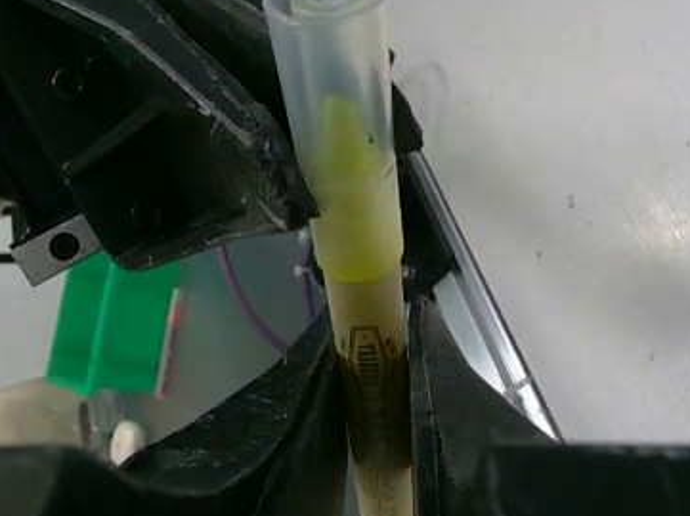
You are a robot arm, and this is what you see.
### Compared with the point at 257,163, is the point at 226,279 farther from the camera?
yep

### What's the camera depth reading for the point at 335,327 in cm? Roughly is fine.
12

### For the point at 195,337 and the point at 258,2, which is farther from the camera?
point at 195,337

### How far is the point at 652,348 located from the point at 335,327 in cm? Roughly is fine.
35

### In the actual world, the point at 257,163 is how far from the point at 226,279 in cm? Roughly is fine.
70

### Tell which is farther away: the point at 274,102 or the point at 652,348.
point at 652,348

